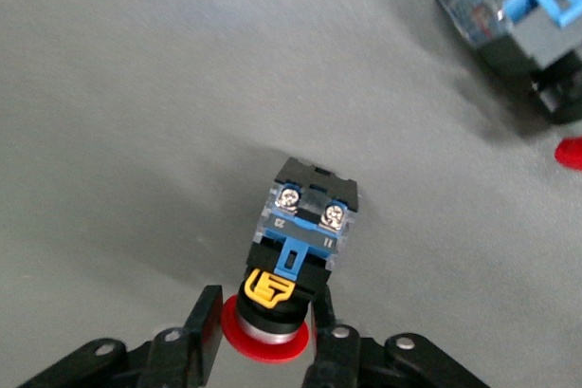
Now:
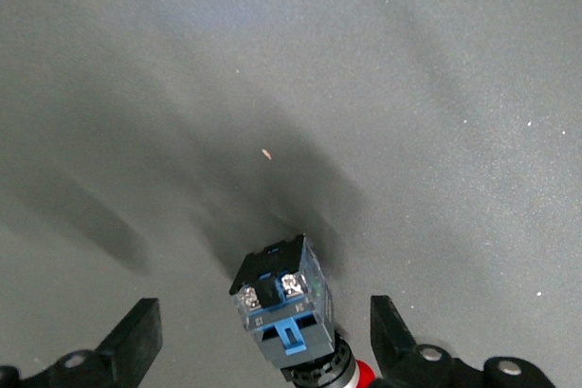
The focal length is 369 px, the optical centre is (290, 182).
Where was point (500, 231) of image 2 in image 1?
out of view
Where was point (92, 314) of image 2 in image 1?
[255, 151]
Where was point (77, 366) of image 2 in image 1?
on the gripper
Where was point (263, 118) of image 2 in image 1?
out of view
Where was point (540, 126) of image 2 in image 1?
out of view
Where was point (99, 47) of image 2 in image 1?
out of view
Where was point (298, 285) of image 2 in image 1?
moved
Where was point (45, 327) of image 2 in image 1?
[204, 188]
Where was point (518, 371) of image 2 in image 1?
on the gripper
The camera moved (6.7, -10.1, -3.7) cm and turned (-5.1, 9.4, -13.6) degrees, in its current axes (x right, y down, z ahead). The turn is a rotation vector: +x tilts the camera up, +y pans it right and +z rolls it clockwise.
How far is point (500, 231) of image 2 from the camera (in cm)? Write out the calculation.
Match in image 1: out of view, so can't triangulate
Estimated depth ≈ 16.0 cm
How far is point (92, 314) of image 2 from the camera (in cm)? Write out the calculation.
Match in image 1: (255, 151)
Lens distortion: small
With the camera's turn undone = (255, 151) rotated by (5.1, -9.4, 13.6) degrees = (205, 101)
Parallax in y = 101 − 314 = -213 px
Pixels from centre = 101 − 182 = -81 px
Depth = (focal length × move down − pixels from centre × move ahead) / parallax = (369 × (-10.1) − (-81) × (-3.7)) / (-213) = (-3726.9 − 299.7) / (-213) = -4026.6 / (-213) = 18.9 cm
